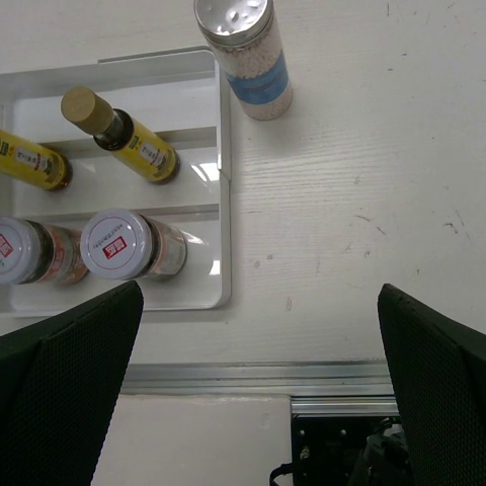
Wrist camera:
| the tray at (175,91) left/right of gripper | left |
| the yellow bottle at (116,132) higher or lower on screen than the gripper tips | higher |
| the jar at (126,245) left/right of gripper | left |
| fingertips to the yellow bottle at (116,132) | 23.7cm |
